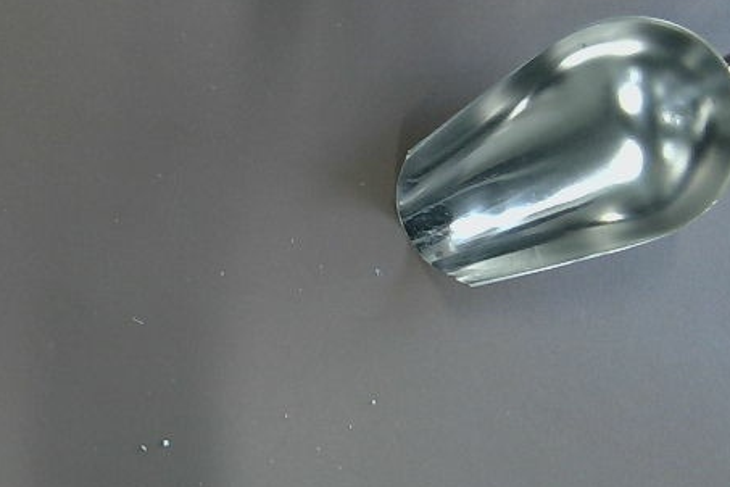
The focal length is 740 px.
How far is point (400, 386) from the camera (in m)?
0.36
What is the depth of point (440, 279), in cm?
36.1
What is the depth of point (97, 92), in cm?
36.2
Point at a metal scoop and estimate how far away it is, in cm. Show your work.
Location: (566, 154)
Opposite edges: (570, 36), (630, 247)
Size in the image = sqrt((630 - 570)^2 + (247 - 36)^2) = 219 px
Actual size: about 9.7 cm
Distance = focal length * actual size / size in the image = 740 * 9.7 / 219 = 32.8 cm
